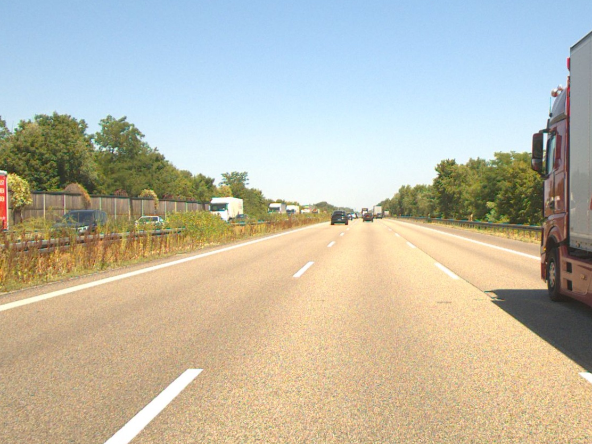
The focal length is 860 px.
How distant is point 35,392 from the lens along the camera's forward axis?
23.7 ft

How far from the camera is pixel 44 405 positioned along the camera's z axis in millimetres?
6807

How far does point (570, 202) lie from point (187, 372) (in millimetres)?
8053

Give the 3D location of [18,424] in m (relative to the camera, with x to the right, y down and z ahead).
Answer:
(-1.90, 1.32, 6.18)

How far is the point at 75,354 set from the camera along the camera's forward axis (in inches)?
360

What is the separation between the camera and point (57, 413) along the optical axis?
6530 mm

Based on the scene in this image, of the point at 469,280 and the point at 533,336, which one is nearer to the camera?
the point at 533,336

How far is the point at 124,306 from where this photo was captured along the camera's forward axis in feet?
44.3

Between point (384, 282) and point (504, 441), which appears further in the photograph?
point (384, 282)

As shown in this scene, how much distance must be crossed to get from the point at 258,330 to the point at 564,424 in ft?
17.5

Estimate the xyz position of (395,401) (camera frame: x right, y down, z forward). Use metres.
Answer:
(0.78, 1.33, 6.67)

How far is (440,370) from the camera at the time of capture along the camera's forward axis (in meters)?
7.95

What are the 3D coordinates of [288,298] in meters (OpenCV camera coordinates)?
(-0.12, 1.22, 14.57)

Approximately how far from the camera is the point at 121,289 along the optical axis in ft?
54.1

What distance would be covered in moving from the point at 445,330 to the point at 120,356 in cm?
408

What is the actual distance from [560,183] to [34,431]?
1103 centimetres

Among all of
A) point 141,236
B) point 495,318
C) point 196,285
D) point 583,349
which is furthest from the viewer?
point 141,236

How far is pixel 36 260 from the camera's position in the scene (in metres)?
18.6

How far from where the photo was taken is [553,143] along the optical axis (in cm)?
1443

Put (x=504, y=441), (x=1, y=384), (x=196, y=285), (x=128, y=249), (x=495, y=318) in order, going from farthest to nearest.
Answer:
(x=128, y=249)
(x=196, y=285)
(x=495, y=318)
(x=1, y=384)
(x=504, y=441)

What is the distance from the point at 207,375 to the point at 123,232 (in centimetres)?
2120

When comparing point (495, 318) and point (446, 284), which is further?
point (446, 284)

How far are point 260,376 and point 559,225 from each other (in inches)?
339
